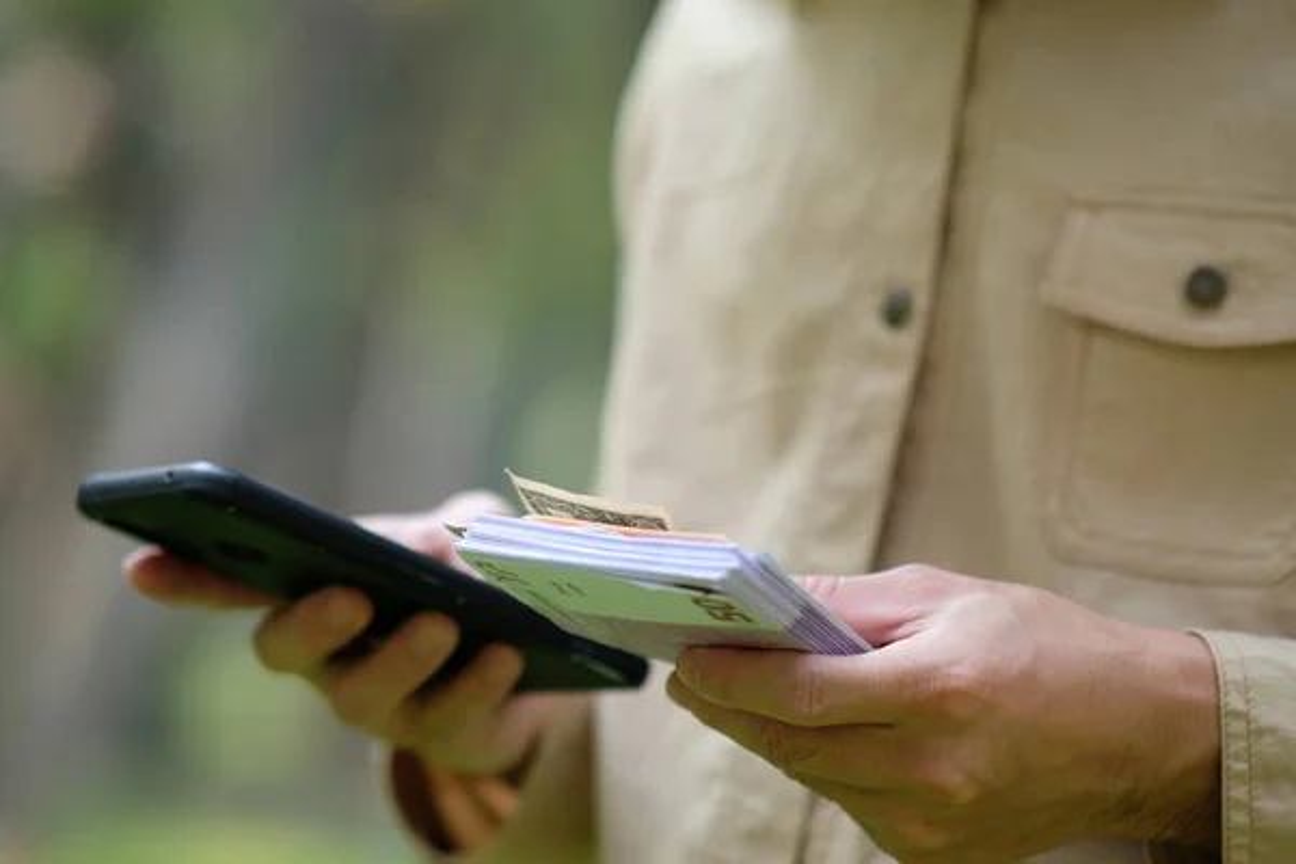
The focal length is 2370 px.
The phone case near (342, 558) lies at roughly 60 cm from the camera.
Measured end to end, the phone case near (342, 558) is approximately 15 cm.
